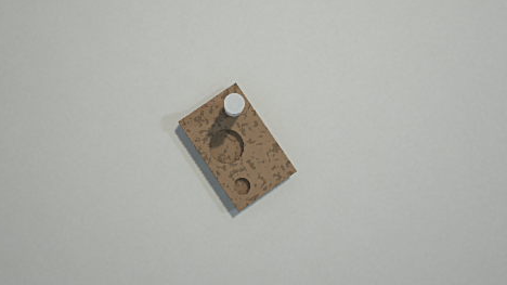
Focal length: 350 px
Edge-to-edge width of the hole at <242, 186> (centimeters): 1.4
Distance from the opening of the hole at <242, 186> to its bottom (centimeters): 0.5
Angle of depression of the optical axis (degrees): 86
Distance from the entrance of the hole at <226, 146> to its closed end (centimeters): 0.6
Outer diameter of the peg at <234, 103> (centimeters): 1.5
